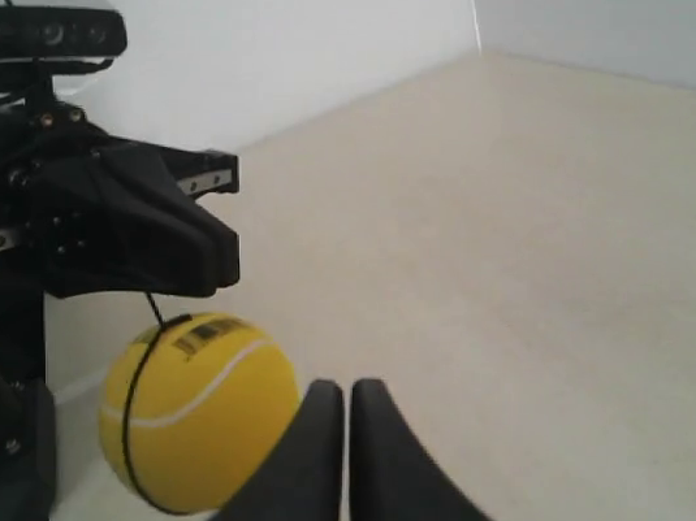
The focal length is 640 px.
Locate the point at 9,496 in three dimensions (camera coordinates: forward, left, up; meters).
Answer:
(0.400, 0.207, -0.145)

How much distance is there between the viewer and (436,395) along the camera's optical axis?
400 mm

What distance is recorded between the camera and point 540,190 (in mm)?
586

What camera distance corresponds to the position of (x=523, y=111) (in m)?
0.759

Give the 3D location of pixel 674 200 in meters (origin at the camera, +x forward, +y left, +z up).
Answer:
(0.515, -0.262, 0.048)

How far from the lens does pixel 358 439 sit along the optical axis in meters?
0.094

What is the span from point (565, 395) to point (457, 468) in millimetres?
78

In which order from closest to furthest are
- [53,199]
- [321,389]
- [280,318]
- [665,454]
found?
[321,389]
[53,199]
[665,454]
[280,318]

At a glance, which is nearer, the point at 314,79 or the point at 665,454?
the point at 665,454

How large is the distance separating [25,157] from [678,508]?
0.328 m

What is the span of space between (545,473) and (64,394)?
367mm

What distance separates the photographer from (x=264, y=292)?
558 mm

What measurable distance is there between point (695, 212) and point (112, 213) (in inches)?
17.02

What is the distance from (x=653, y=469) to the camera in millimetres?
318

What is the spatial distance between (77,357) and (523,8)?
0.710 meters

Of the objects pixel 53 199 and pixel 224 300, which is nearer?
pixel 53 199

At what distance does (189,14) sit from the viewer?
78.9cm

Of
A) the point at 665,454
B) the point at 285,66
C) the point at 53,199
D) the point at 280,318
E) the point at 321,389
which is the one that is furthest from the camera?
the point at 285,66

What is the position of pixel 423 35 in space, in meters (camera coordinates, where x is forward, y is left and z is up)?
(0.948, -0.112, 0.333)

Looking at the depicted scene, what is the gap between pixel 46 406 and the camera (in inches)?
18.77

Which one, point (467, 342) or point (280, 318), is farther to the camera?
point (280, 318)

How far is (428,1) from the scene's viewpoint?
93.0 centimetres

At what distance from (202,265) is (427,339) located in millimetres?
232
